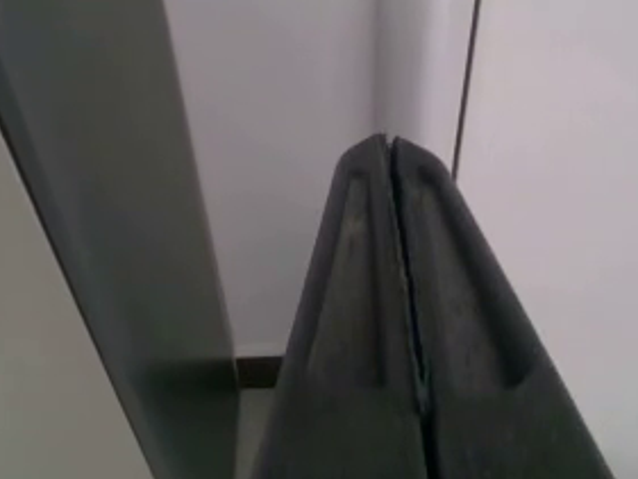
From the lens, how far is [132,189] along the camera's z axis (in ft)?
1.528

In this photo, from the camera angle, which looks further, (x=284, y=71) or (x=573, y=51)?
(x=284, y=71)

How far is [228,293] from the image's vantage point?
2.801 feet

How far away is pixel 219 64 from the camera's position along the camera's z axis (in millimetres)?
623

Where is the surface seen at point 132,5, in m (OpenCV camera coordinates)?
(-0.122, -0.153, 0.479)

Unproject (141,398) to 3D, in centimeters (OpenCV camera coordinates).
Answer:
(-11.1, 9.9, 47.4)

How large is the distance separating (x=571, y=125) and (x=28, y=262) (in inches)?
10.55

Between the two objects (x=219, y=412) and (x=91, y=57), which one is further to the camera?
(x=219, y=412)

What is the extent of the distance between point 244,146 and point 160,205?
16.4 cm

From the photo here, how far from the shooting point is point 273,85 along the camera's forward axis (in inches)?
25.18

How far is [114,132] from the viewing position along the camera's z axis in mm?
430

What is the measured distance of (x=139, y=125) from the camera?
49.0cm

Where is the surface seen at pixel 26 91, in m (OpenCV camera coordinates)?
(-0.121, -0.061, 0.304)

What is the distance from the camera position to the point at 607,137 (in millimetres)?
354

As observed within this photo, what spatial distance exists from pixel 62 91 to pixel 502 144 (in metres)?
0.211

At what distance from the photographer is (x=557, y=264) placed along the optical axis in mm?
420

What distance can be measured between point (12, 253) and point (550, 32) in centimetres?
26.6

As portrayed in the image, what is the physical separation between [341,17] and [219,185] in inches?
8.39

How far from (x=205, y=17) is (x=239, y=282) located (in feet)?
1.104

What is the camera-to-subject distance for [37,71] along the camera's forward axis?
0.318 metres

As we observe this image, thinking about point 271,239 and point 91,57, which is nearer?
point 91,57
